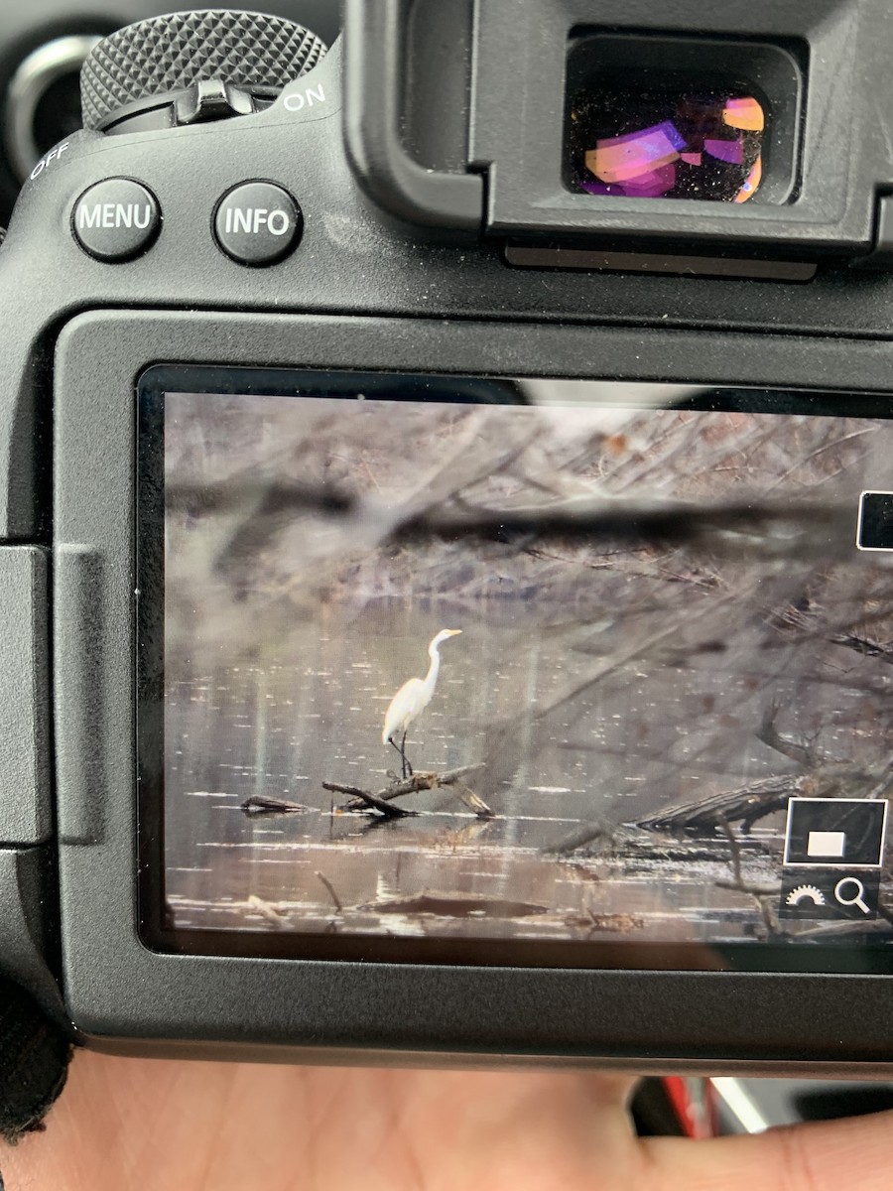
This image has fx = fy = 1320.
How long is the mode dial seen at 192,69, as best you can tell? A rough figure will do.
21 millimeters.
I'm curious how long the viewfinder eyepiece seen at 666,143 is. A rough figure will do.
15 millimeters.
The mode dial seen at 192,69 — depth? A rough figure will do.
113 millimeters.
